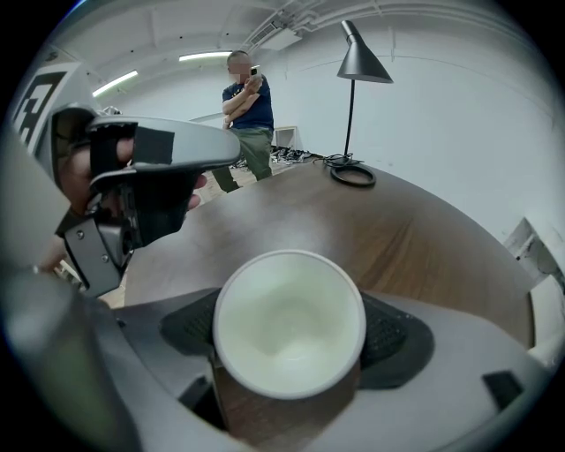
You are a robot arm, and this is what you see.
the surface at (295, 159) camera distance (meters) = 2.9
distance from camera to the surface at (318, 207) (meters) = 0.3
dist the surface at (386, 153) to the surface at (357, 198) (meters) = 2.4
